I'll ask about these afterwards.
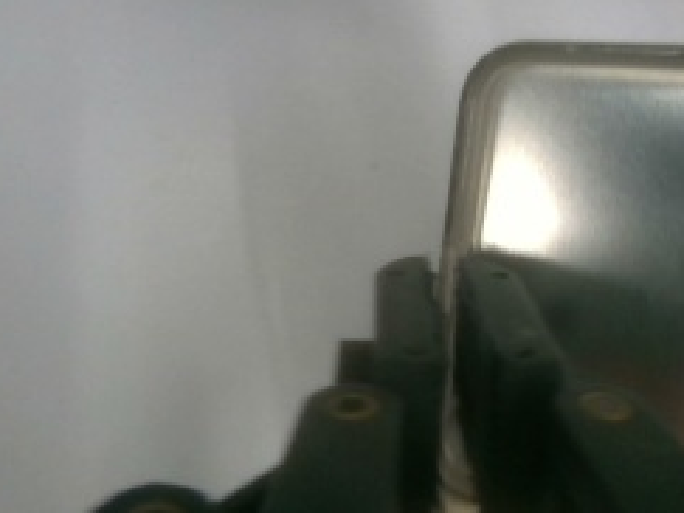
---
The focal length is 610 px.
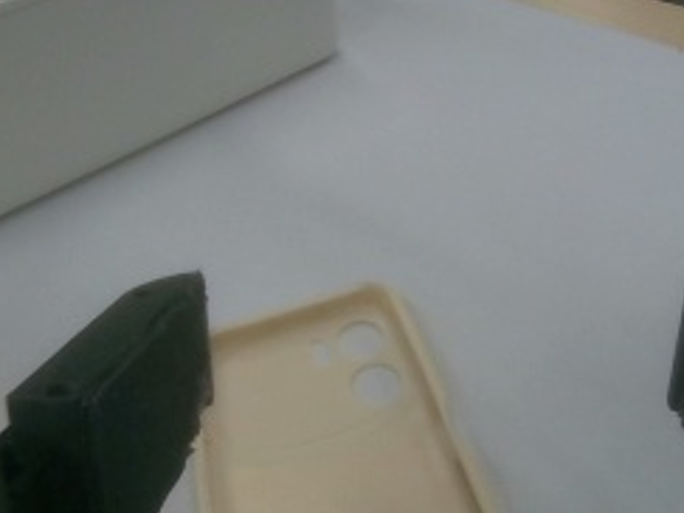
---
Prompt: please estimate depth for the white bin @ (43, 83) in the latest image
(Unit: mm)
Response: approx. 288 mm

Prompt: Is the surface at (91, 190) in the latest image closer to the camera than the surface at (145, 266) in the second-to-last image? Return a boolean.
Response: false

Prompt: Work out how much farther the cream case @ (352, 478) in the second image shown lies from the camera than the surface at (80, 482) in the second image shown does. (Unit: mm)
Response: approx. 121 mm

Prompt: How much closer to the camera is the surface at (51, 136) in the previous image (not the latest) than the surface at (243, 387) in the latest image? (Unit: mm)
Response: 42 mm

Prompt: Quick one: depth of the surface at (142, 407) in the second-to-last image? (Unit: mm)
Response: approx. 158 mm

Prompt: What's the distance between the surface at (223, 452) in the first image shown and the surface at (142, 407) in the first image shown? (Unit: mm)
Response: approx. 24 mm

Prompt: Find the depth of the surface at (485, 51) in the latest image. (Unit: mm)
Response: approx. 360 mm

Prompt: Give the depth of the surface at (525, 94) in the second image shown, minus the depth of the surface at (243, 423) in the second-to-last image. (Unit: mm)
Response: 161 mm

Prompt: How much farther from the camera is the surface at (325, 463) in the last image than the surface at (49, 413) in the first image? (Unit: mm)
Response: 39 mm

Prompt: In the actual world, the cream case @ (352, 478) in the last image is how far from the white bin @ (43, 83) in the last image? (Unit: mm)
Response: approx. 226 mm

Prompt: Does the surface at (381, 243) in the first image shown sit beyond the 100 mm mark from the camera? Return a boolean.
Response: true

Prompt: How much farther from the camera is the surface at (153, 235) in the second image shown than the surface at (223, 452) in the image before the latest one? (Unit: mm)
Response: 130 mm

